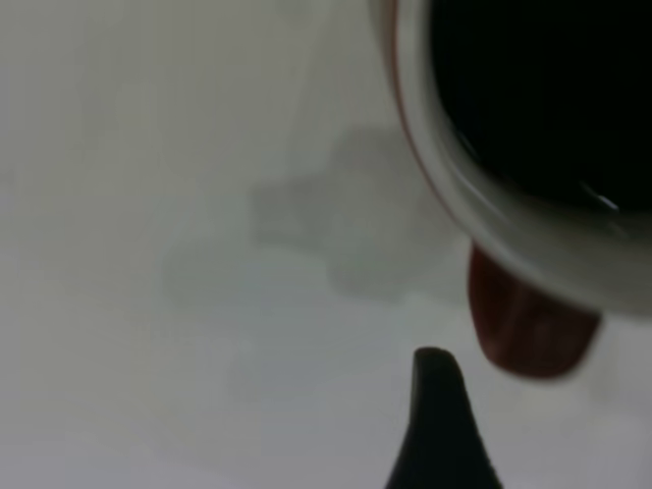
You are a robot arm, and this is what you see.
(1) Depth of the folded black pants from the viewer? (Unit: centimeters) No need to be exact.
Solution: I can't spot any folded black pants.
(2) Estimate the camera's range to pixel (302, 109). (Unit: centimeters) No need to be exact.
Solution: It's about 20cm away.
(3) Point to a red handle.
Solution: (525, 326)
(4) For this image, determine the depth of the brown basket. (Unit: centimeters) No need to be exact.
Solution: I'd need a view that shows the brown basket, and this one doesn't.
